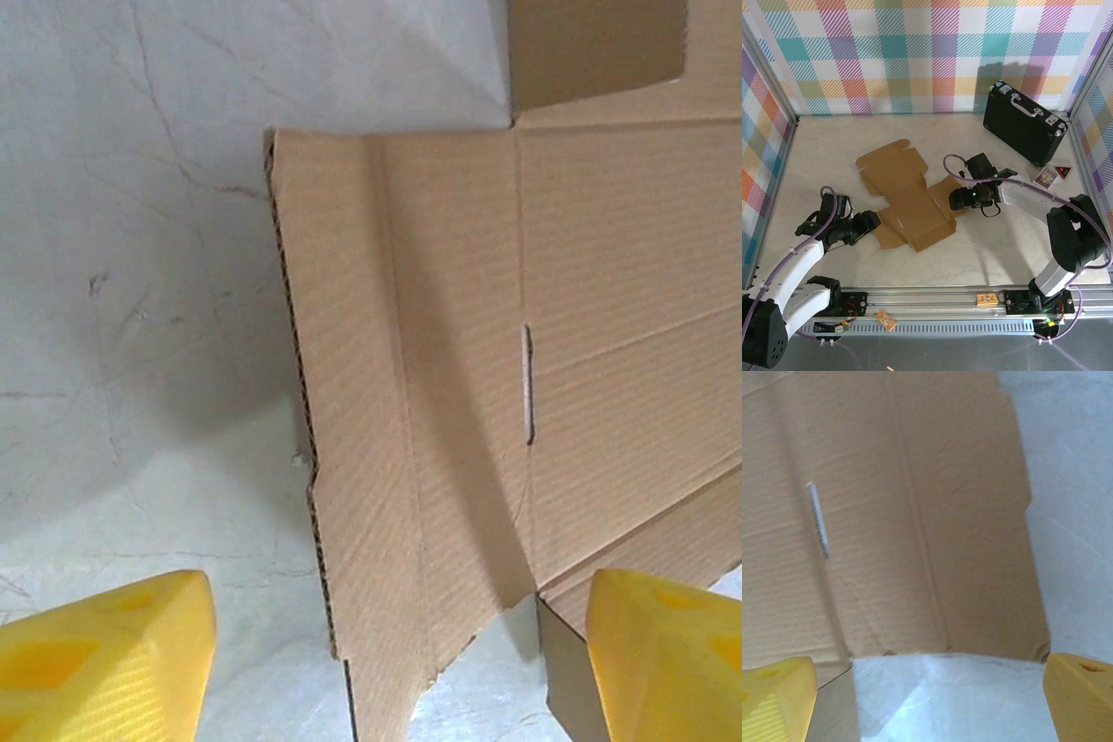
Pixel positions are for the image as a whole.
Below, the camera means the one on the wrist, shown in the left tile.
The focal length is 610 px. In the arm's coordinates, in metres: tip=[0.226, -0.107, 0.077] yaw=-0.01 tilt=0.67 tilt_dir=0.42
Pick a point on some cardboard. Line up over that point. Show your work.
Cardboard: at (574, 342)
Going straight down, the gripper lands at: (243, 484)
Error right in the picture ~ 0.112 m
Error up in the picture ~ 0.024 m
Picture right, in the arm's axes = (cos(yaw), sin(yaw)) = (cos(-0.01), sin(-0.01)) = (1.000, -0.010)
Picture up, in the arm's axes = (-sin(yaw), cos(yaw)) = (0.010, 1.000)
Move = error right * picture right + error up * picture up = 0.112 * (1.000, -0.010) + 0.024 * (0.010, 1.000) = (0.112, 0.023) m
Goal = tip + move = (0.226, -0.107) + (0.112, 0.023) = (0.338, -0.084) m
Distance to move = sqrt(0.112**2 + 0.023**2) = 0.114 m
Lined up to begin with (within 0.02 m)? 0.114 >= 0.02, so no
